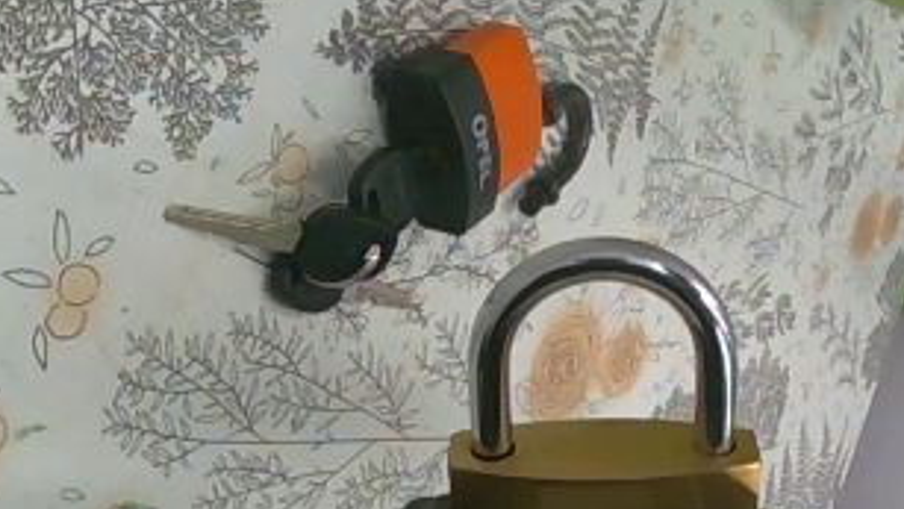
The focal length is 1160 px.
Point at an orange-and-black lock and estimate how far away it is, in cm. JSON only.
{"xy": [469, 110], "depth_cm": 28.9}
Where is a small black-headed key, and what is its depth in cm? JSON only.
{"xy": [337, 248], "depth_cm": 27.4}
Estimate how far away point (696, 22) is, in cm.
41.5
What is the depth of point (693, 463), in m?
0.135
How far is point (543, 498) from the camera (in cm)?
13.4
